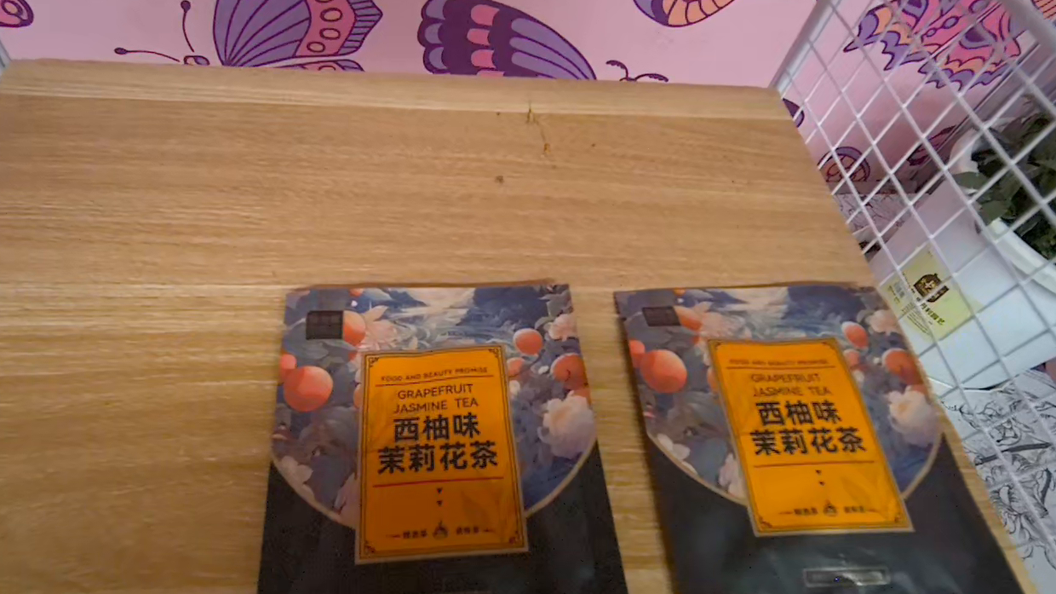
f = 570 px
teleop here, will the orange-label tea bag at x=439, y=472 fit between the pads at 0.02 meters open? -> nope
